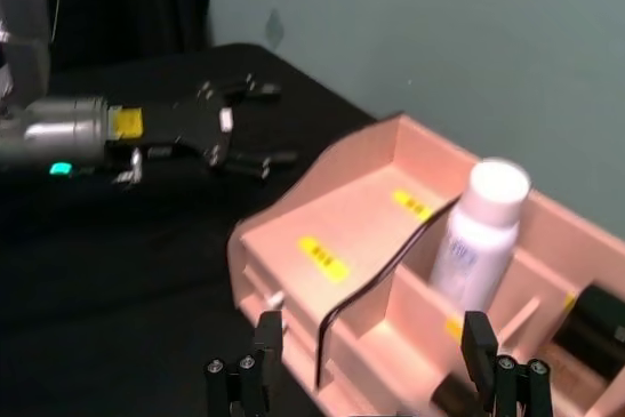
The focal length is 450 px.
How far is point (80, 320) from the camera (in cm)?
37.3
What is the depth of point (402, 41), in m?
0.606
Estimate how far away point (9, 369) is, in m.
0.335
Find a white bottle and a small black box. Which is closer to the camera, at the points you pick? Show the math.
White bottle: pixel (478, 234), depth ~ 26.5 cm
Small black box: pixel (600, 328), depth ~ 24.1 cm
Compare the depths: 24.1 < 26.5
Closer to the camera: small black box
